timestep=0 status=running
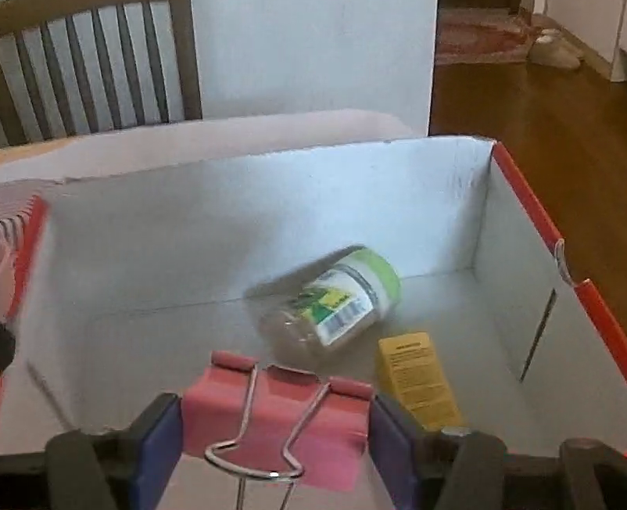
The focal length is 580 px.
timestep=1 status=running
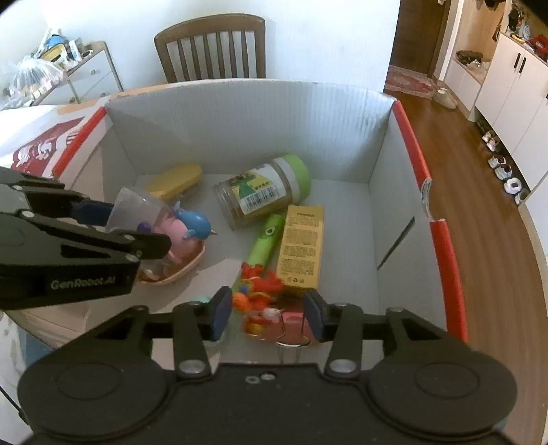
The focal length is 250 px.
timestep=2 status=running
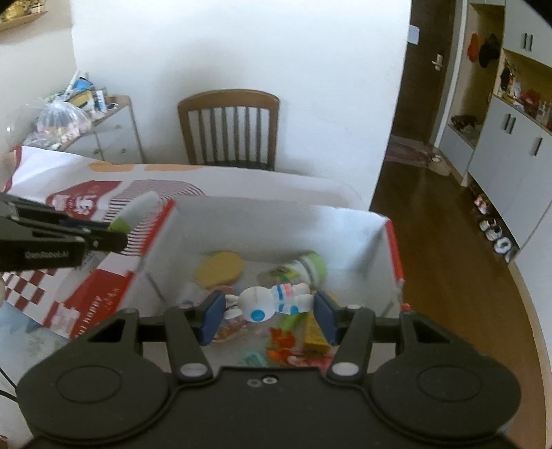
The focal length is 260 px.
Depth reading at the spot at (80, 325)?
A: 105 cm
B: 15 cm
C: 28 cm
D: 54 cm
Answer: C
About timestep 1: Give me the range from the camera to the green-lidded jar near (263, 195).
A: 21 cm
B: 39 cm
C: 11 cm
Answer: A
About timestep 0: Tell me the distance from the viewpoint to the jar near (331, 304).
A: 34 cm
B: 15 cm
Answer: A
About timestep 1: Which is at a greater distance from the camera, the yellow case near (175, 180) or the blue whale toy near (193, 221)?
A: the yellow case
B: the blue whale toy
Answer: A
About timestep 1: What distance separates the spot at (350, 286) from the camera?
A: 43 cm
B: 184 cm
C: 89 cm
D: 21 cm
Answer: D
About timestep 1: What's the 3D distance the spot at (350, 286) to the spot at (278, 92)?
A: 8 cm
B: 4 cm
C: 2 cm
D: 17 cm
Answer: D
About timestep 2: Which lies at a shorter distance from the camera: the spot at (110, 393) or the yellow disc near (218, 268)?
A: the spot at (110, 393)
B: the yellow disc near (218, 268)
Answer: A
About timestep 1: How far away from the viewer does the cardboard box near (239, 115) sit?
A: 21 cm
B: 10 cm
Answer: A
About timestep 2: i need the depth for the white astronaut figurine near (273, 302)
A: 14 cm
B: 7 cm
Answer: A
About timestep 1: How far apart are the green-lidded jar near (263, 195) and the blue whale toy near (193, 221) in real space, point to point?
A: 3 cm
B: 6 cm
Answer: B
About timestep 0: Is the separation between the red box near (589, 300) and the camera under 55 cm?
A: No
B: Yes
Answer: B
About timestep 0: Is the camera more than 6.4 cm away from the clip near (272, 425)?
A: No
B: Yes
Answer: B
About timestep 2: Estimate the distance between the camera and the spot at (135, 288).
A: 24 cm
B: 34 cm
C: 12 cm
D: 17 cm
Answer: A
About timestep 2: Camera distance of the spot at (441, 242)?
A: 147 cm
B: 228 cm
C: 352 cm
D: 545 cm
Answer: A
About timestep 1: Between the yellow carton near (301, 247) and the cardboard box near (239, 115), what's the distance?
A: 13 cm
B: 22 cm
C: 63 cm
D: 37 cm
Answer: A
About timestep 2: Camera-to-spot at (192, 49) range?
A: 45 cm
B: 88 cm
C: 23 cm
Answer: B
